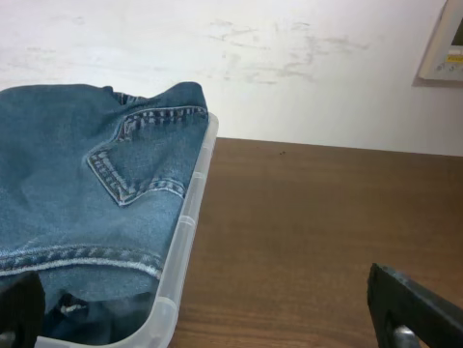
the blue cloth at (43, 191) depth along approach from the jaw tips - 12.0 centimeters
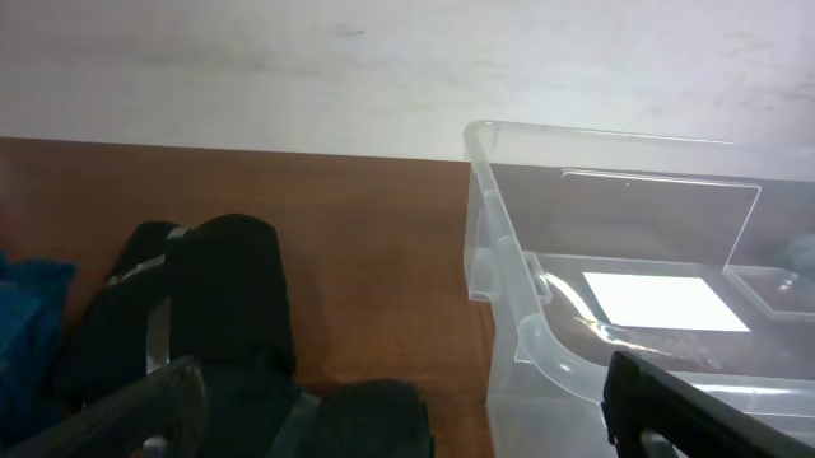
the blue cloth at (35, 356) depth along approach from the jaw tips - 10.9 centimeters
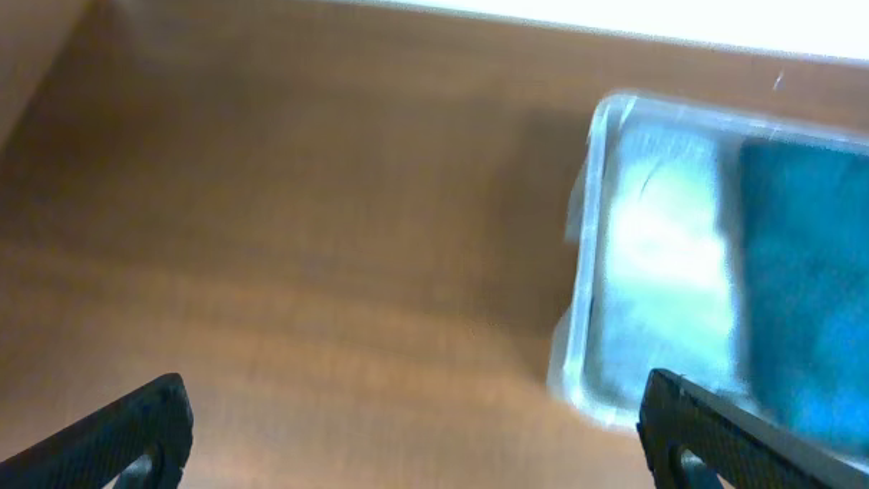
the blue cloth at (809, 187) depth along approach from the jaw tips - 28.6 centimeters
